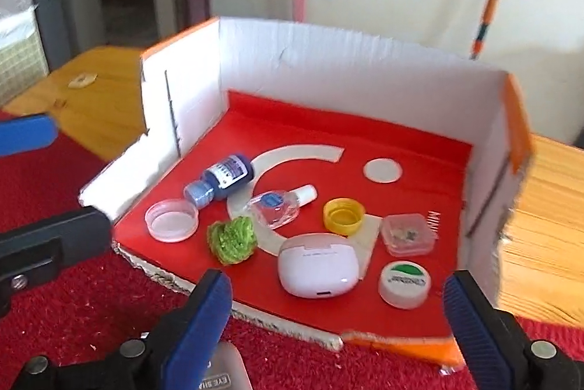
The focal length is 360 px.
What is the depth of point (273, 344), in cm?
20.4
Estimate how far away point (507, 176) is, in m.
0.213
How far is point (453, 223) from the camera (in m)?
0.284
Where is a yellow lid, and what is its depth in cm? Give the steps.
Position in the image: (342, 216)
Endpoints: (322, 210), (362, 221)
Size in pixels = √((362 - 322)² + (221 - 210)²) = 41 px
True size ≈ 3.2 cm
Depth = focal length · true size / size in pixels = 360 · 3.2 / 41 = 28.1 cm
